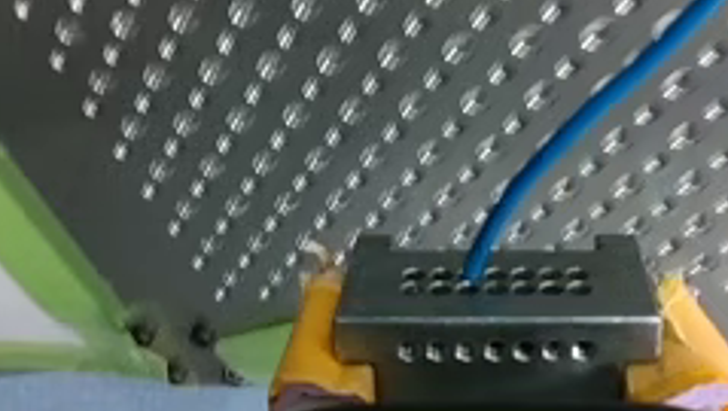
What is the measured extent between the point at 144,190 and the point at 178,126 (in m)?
0.041

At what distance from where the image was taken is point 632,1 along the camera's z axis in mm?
237

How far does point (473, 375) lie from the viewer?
0.385 feet

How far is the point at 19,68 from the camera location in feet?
1.030

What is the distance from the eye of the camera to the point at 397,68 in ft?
0.893

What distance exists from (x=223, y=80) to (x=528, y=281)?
0.631 ft

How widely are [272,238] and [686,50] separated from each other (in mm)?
171

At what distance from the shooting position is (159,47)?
11.46 inches

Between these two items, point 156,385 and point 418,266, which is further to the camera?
point 156,385

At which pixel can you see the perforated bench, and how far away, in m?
(211,16), 0.276 m

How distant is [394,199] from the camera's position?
0.318m

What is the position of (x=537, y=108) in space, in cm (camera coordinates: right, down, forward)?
(5.2, -2.9, 26.9)

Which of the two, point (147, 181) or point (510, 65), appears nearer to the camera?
point (510, 65)

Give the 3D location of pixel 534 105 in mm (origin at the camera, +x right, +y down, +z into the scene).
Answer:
(51, -30, 269)

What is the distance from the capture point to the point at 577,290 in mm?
120

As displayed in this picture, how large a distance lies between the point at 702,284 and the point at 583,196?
5.8cm

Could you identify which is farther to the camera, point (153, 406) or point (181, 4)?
point (153, 406)

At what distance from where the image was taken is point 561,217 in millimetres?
301

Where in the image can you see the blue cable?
(653, 47)
